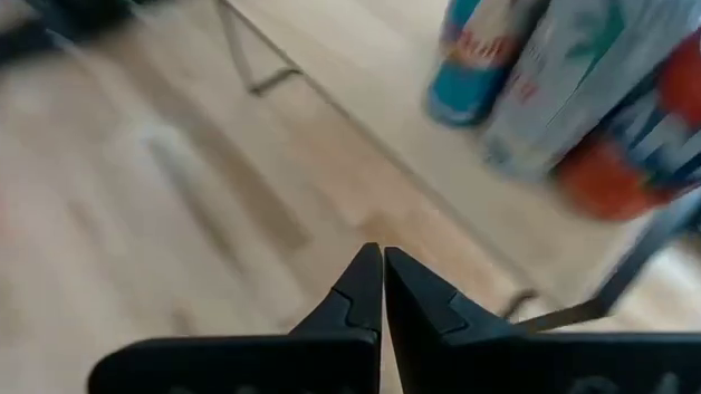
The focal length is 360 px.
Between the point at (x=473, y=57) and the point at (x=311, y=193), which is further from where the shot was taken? The point at (x=311, y=193)
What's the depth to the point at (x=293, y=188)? Roughly 0.421 meters
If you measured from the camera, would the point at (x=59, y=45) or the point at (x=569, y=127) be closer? The point at (x=569, y=127)
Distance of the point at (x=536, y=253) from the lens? Roughly 0.235 meters
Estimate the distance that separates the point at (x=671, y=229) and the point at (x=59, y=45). Roughly 0.708 meters
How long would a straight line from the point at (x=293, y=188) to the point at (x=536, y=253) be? Roughly 0.269 meters
